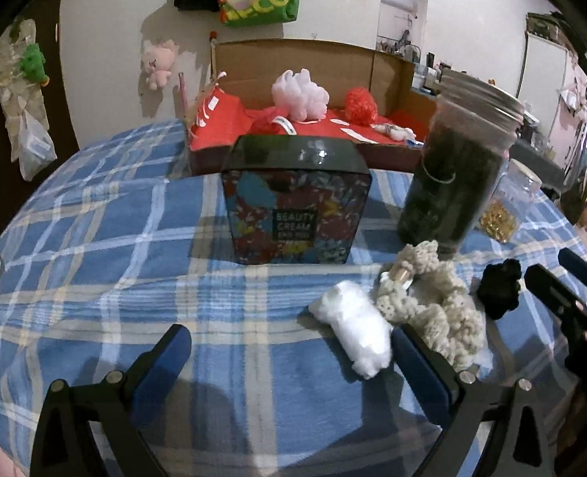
What distance separates pixel x=212, y=81 from the camera?
(1) 65.7 centimetres (2) 30.4 centimetres (3) 44.7 centimetres
(2) 30.4 centimetres
Estimate how far from the lens pixel x=482, y=336 is.
(1) 4.2 centimetres (2) 8.3 centimetres
(2) 8.3 centimetres
Estimate how far pixel x=299, y=363 lies from pixel x=344, y=217 in the physical scene.
(1) 5.2 centimetres (2) 7.5 centimetres
(2) 7.5 centimetres
Depth of pixel x=344, y=217 from the viewer?
(1) 6.4 centimetres (2) 44.4 centimetres (3) 12.2 centimetres (4) 23.2 centimetres
(3) 12.2 centimetres
Estimate the camera's range to pixel x=190, y=280.
(1) 12.0 centimetres (2) 16.8 centimetres
(1) 12.0 centimetres
what is distance of pixel x=144, y=85 to the camera
(1) 90.3 centimetres (2) 142.2 centimetres (3) 36.5 centimetres (4) 57.4 centimetres
(1) 90.3 centimetres
What's the depth of pixel x=299, y=363 in this frame?
(1) 17.3 centimetres (2) 50.1 centimetres (3) 29.4 centimetres (4) 10.2 centimetres
(4) 10.2 centimetres
I'd like the distance from the camera to pixel x=143, y=191.
(1) 32.4 centimetres (2) 18.9 centimetres
(2) 18.9 centimetres
